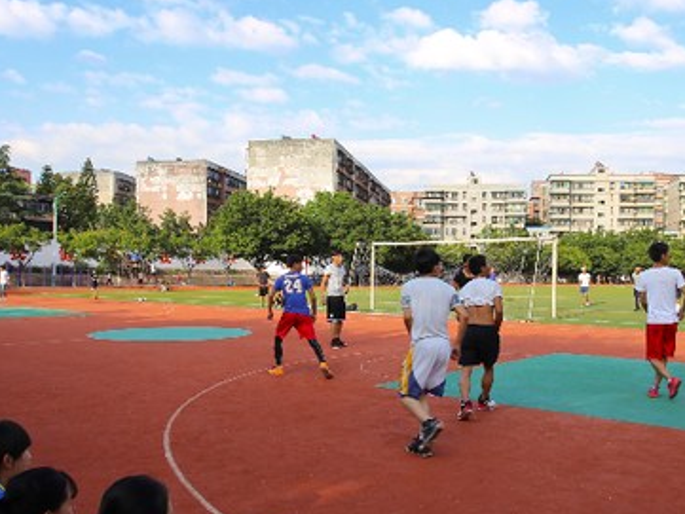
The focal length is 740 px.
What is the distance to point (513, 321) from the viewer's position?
23.9 meters

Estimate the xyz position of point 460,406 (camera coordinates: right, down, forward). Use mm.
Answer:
(1475, 1878, 9102)

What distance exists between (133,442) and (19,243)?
178ft

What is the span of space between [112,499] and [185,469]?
4327mm

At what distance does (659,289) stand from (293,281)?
568 cm

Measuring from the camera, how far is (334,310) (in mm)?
16139

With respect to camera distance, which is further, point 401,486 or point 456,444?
point 456,444

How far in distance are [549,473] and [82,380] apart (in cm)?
820

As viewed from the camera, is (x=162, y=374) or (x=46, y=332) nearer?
(x=162, y=374)

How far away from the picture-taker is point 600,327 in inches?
846

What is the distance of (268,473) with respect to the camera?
655 cm

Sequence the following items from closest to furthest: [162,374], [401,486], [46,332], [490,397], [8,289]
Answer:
[401,486] < [490,397] < [162,374] < [46,332] < [8,289]

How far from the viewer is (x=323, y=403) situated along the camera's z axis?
973 cm

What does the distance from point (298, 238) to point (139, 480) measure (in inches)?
2531

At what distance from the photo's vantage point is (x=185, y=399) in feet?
33.6

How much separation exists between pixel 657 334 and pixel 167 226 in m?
71.0

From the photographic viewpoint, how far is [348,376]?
1194 centimetres

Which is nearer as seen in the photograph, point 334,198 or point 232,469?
point 232,469

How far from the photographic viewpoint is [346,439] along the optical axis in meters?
7.70

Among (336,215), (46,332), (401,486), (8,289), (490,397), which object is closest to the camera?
(401,486)

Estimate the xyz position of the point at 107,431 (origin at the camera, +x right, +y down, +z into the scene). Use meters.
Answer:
(-2.53, 1.90, 8.36)

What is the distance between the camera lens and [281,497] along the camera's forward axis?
5.86 meters

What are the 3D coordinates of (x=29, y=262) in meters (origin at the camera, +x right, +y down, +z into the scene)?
(-23.99, 0.50, 60.56)
